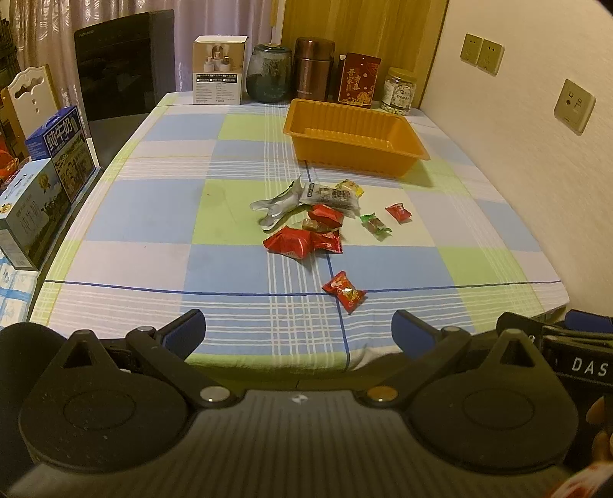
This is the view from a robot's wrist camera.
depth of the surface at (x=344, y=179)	49.0 cm
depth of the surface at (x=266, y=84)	67.7 cm
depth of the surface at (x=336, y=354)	27.3 cm
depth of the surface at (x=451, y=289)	34.4 cm
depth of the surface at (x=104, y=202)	38.2 cm
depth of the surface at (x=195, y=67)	59.5 cm
